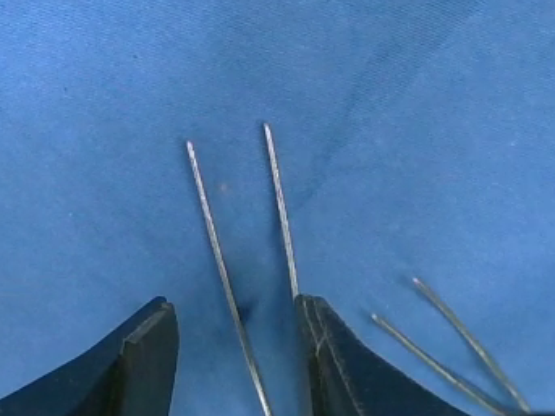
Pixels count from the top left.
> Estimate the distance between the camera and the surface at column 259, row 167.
0.164 meters
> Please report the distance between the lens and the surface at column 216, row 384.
0.176 meters
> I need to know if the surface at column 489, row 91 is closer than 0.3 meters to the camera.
yes
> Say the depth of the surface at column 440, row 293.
0.178 meters
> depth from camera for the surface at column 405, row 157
0.167 meters
